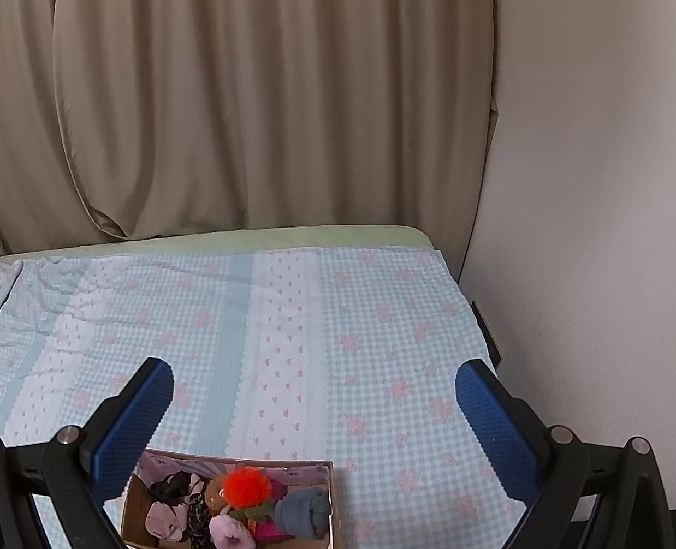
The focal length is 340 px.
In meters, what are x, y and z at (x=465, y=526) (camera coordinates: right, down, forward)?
(0.215, 0.406, 0.397)

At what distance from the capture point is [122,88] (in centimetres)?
70.9

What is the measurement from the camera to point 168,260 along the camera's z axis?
0.91 metres

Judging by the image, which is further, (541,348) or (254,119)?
(254,119)

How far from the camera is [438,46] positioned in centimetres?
73.6

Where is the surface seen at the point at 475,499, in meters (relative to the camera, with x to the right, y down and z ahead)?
(0.238, 0.376, 0.434)

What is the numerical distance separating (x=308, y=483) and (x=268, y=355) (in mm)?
297

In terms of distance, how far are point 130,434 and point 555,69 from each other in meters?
0.89

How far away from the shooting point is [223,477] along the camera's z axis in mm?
418

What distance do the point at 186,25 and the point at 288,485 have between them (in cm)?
108.3

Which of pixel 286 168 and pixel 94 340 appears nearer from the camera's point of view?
pixel 94 340

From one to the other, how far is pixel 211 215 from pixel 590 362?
1.12 meters

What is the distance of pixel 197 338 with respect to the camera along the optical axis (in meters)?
0.71

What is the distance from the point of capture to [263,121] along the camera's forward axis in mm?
869

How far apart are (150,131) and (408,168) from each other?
815 millimetres

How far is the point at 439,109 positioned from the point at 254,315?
0.76 m

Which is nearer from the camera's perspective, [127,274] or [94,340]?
[94,340]

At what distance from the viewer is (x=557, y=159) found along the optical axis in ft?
2.02

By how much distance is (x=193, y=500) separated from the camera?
0.39 meters

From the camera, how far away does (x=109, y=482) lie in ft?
0.19

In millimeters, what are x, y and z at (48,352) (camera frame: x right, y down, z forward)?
(-746, 216, 611)
